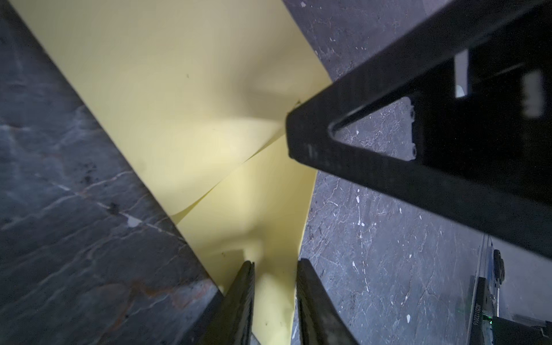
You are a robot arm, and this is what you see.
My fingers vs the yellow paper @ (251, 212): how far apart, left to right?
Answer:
Left by 1.1cm.
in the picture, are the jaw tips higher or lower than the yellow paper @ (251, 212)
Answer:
Lower.
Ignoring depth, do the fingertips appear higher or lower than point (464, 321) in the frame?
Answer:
Higher.
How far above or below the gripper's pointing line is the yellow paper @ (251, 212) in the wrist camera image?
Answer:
Up by 2.1cm.
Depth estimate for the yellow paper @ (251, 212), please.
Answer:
10.2cm.
